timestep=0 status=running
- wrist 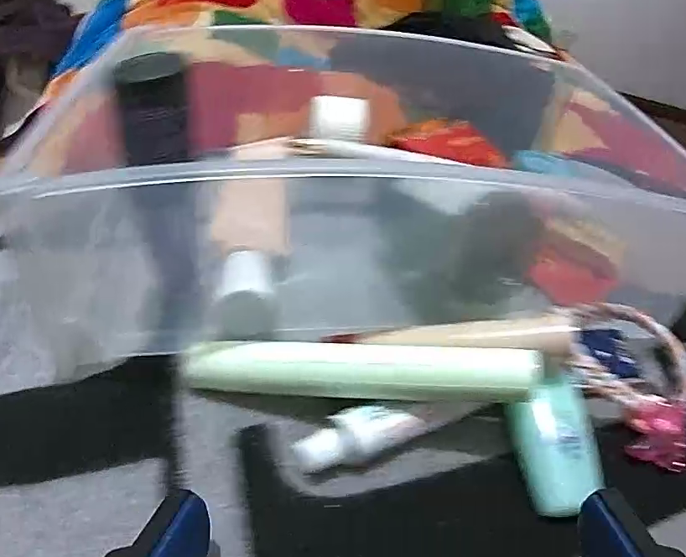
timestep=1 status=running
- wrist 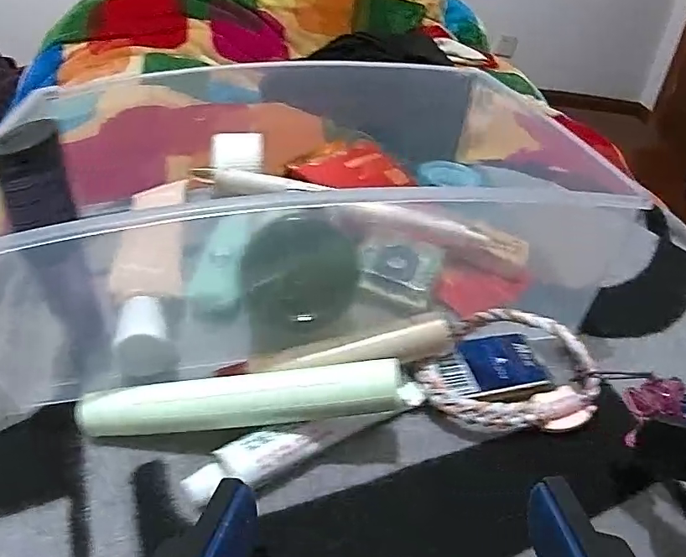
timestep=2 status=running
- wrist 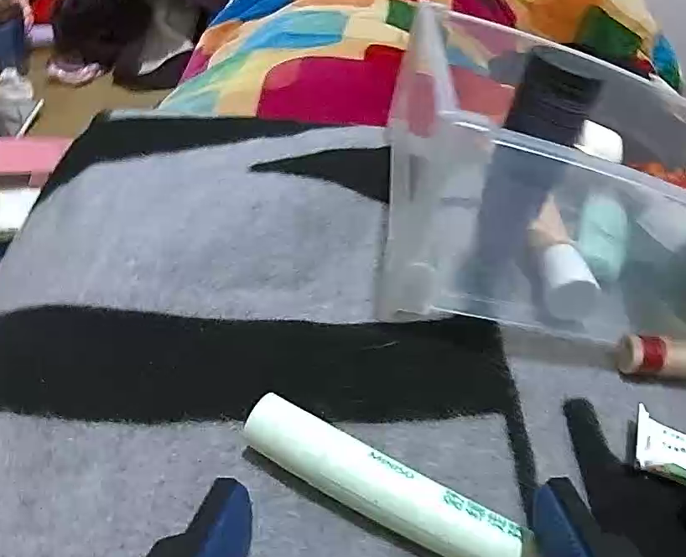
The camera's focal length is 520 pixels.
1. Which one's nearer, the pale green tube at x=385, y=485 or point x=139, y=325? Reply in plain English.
Checking the pale green tube at x=385, y=485 against point x=139, y=325, the one with less depth is the pale green tube at x=385, y=485.
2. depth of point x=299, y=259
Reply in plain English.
The range from the camera to point x=299, y=259 is 184 mm.
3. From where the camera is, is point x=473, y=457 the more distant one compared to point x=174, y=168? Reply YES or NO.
NO.
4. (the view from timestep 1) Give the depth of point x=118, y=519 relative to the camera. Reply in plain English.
The depth of point x=118, y=519 is 135 mm.
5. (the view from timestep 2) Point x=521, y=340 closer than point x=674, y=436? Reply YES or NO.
NO.
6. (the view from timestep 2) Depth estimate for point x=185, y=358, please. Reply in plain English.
Point x=185, y=358 lies at roughly 145 mm from the camera.
